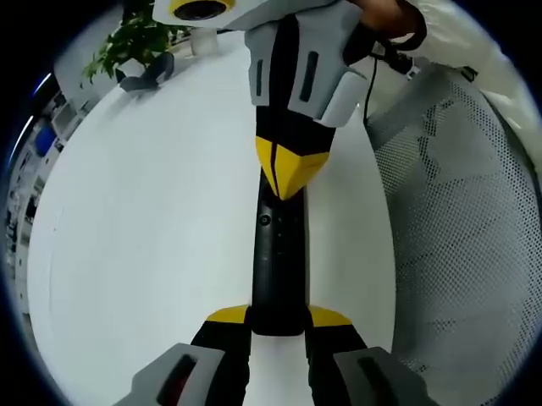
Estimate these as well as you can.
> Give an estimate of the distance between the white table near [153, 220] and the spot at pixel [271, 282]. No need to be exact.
13 cm
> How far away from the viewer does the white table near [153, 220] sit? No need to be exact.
15 cm
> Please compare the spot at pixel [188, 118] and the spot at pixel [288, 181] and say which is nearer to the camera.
The spot at pixel [288, 181]
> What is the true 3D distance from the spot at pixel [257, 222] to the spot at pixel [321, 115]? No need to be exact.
9 cm
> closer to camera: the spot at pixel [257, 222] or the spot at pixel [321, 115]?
The spot at pixel [321, 115]
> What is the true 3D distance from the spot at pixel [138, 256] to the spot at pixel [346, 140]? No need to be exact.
26 cm
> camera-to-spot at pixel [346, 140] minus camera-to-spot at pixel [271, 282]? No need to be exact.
7 cm
